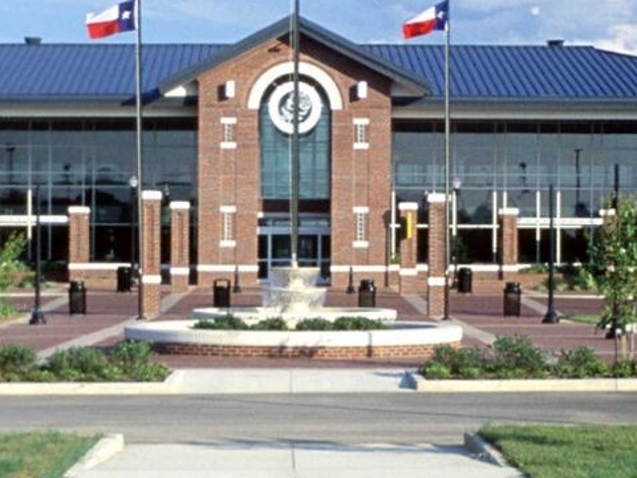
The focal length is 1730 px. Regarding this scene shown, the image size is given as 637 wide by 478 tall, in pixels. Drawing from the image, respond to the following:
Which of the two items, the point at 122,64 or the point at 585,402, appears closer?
the point at 585,402

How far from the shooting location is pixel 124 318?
43961 millimetres

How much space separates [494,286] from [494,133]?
6779 millimetres

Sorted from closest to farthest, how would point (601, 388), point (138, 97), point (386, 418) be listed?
1. point (386, 418)
2. point (601, 388)
3. point (138, 97)

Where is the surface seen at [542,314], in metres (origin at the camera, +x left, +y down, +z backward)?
(-5.88, 1.96, -45.51)

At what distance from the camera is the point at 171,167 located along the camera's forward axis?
207 feet

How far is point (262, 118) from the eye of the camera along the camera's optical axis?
58911 millimetres

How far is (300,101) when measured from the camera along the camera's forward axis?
191ft

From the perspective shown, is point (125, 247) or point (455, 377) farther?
point (125, 247)

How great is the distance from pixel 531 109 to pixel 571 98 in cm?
148

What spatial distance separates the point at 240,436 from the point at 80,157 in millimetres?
46158

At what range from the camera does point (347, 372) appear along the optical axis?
86.0ft

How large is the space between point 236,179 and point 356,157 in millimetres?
4103

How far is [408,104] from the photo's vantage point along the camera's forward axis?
2383 inches

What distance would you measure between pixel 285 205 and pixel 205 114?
4.87m

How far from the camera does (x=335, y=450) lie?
1670 cm

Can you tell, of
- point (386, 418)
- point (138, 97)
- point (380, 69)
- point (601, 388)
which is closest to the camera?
point (386, 418)

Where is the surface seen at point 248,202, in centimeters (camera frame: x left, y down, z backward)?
(235, -124, -5847)

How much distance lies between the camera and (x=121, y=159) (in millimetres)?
63130

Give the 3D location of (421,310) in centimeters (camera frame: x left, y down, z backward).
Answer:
(-285, 196, -4800)

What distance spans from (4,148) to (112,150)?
4052mm

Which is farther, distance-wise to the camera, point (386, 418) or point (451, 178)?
point (451, 178)

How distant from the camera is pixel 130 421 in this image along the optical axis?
19797 mm
